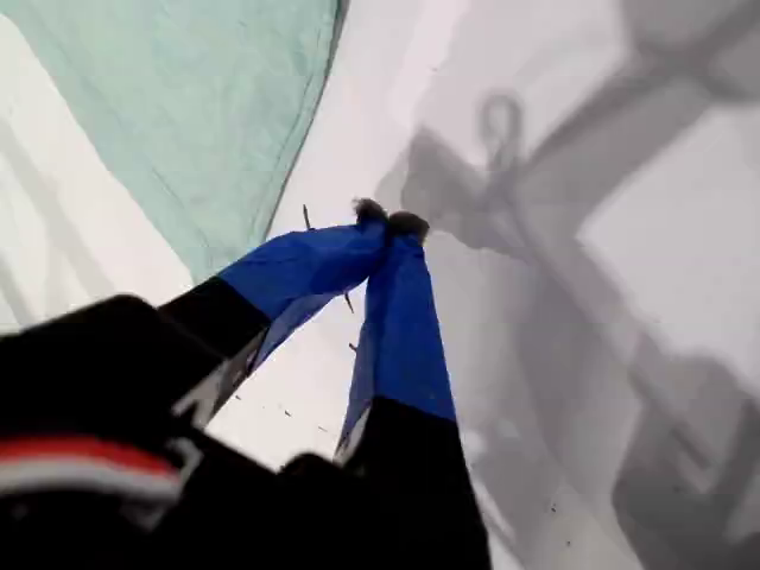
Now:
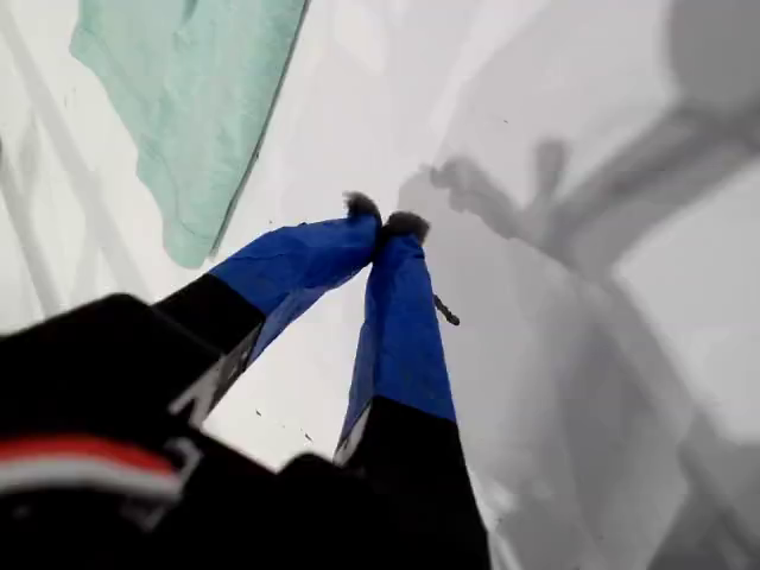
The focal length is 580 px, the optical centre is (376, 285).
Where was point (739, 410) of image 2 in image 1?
[678, 324]
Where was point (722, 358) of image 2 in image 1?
[657, 275]
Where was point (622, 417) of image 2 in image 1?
[573, 346]
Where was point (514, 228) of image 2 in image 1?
[453, 176]
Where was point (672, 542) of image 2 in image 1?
[632, 460]
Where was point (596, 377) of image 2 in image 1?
[545, 311]
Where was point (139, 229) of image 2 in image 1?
[99, 229]
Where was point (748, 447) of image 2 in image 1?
[691, 358]
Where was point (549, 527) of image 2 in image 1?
[518, 464]
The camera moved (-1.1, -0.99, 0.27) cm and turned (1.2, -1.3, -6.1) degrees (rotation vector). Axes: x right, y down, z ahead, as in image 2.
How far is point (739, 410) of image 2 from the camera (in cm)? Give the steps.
In image 1: (678, 324)
Lens distortion: small
With the camera's turn undone = (678, 324) rotated by (-1.2, 1.3, 6.1) degrees = (689, 370)
Parallax in x = 689 - 739 = -50 px
Pixels from centre = 689 - 376 = 313 px
Depth = (focal length × move right - pixels from centre × move ahead) / parallax = (580 × (-1.1) - 313 × 0.27) / (-50) = (-638 - 84.51) / (-50) = -722.51 / (-50) = 14.5 cm
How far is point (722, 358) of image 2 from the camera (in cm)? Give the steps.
In image 1: (657, 275)
Lens distortion: small
With the camera's turn undone = (657, 275) rotated by (-1.2, 1.3, 6.1) degrees = (672, 318)
Parallax in x = 672 - 722 = -50 px
Pixels from centre = 672 - 376 = 296 px
Depth = (focal length × move right - pixels from centre × move ahead) / parallax = (580 × (-1.1) - 296 × 0.27) / (-50) = (-638 - 79.92) / (-50) = -717.92 / (-50) = 14.4 cm
